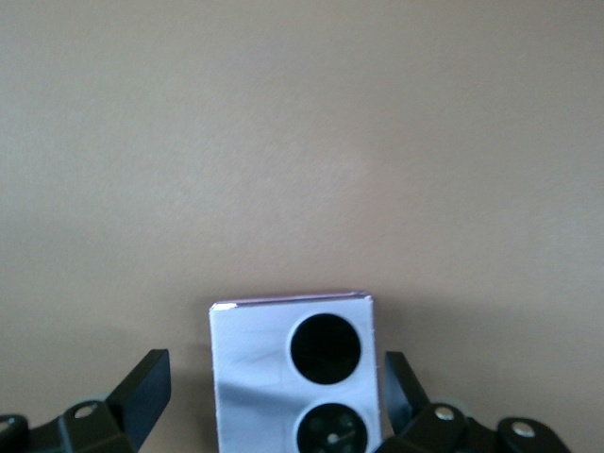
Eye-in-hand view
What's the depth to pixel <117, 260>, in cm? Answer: Roughly 18.4 cm.
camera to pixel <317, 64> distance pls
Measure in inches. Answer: Its depth is about 7.4 in.
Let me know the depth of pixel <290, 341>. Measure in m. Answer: Roughly 0.164 m.
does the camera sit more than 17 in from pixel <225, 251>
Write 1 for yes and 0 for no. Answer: 0
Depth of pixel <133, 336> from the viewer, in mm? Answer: 182 mm or so.
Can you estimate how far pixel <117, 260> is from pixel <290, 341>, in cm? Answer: Best guess: 9.7 cm.
